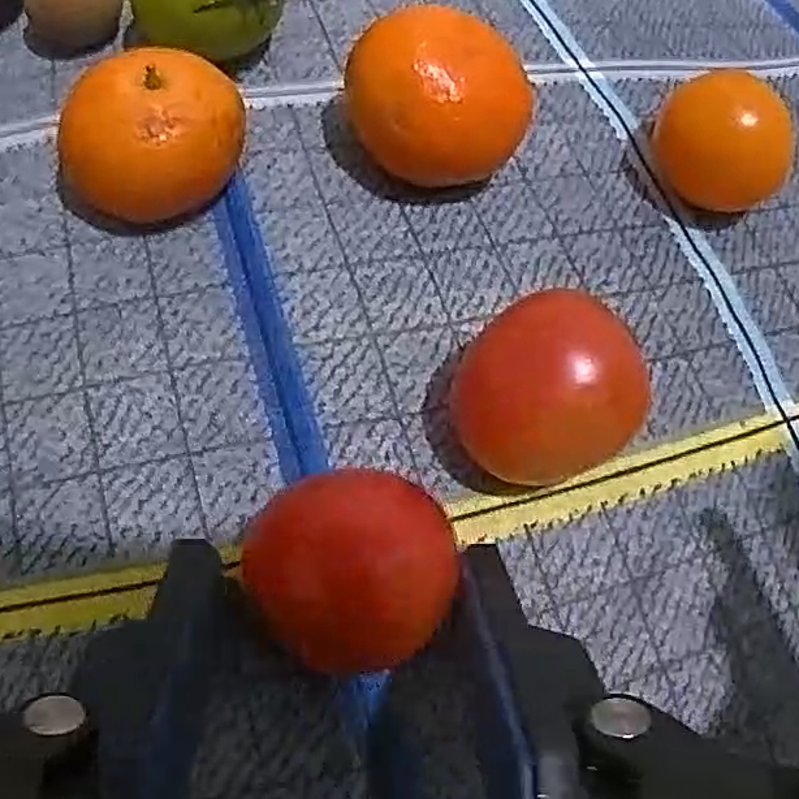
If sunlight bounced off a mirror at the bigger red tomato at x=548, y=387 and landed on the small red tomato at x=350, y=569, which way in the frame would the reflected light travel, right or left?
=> left
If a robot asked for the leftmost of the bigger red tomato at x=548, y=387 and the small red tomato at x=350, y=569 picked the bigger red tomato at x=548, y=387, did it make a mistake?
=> yes
